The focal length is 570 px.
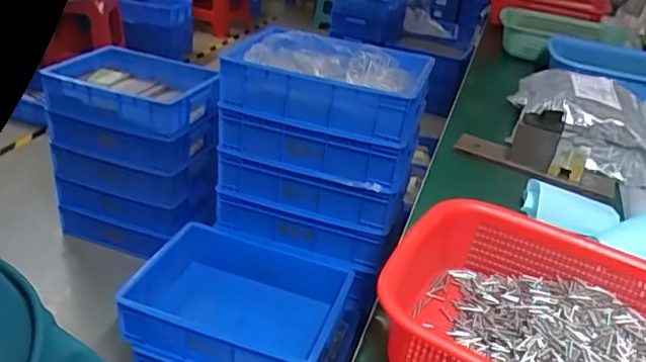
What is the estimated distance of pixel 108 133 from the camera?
1500mm

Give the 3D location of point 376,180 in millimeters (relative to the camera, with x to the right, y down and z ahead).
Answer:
(107, -1, 1161)

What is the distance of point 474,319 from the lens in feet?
1.629

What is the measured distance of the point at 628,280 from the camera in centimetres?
49.4

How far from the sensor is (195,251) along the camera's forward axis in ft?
4.378

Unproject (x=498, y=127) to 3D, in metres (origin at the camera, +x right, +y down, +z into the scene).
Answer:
(0.315, -0.095, 1.030)

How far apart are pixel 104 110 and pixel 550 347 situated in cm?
130.4

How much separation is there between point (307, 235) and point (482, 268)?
741 mm

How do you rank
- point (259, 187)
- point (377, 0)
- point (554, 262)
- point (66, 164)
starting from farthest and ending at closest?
point (377, 0) → point (66, 164) → point (259, 187) → point (554, 262)

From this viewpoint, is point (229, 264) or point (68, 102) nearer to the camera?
point (229, 264)

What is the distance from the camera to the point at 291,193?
1.247 meters

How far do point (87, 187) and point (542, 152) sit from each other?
125.2cm

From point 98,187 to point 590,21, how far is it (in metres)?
1.323

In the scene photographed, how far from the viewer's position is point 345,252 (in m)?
1.251

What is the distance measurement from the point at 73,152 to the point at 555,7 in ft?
4.266

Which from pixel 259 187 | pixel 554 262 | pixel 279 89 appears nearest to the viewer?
pixel 554 262

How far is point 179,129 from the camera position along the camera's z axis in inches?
58.61

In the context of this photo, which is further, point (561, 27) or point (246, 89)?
point (561, 27)

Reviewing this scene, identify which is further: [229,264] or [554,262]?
[229,264]

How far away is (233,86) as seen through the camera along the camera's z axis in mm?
1170

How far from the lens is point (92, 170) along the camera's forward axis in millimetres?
1571

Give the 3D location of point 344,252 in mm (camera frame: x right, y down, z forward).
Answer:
(47, 156, 1251)

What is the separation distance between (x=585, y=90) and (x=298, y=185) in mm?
604
